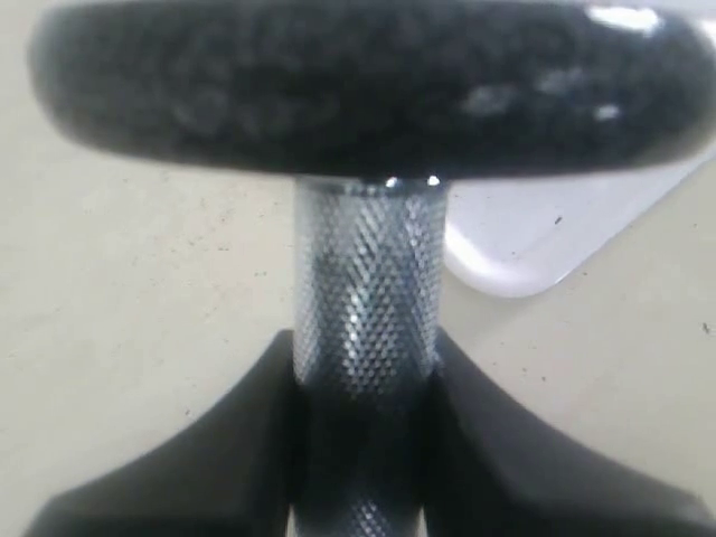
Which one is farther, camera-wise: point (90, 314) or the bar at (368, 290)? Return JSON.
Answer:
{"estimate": "point (90, 314)"}
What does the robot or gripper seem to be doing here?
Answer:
It seems to be holding a metal rod with a black top over a pale surface.
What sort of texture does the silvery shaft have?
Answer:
A fine, crisscross knurled texture
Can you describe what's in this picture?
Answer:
A blurry close-up shows a silvery, textured metal rod with a thick, rounded black piece across its top and dark gripper jaws at the bottom, above a pale, speckled surface with a whitish, round-cornered object on it.
